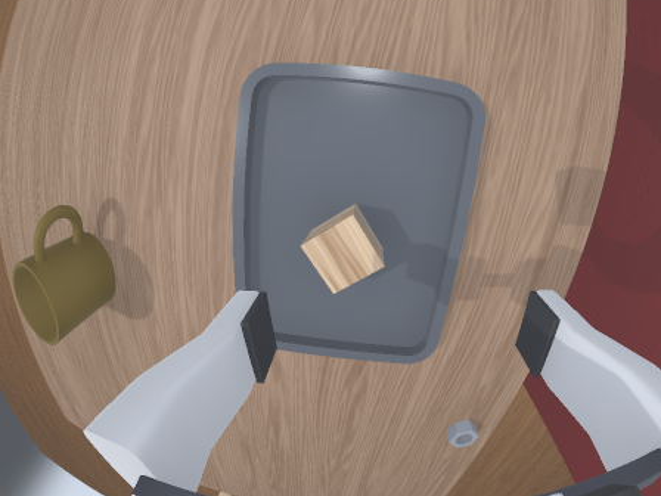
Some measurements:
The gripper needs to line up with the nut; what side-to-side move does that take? Right 6.9 centimetres.
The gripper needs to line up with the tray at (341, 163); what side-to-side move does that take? Left 2.8 centimetres.
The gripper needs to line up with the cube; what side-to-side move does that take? Left 2.4 centimetres.
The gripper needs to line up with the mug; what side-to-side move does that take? Left 23.6 centimetres.
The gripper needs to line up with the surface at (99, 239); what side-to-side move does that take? Left 24.3 centimetres.
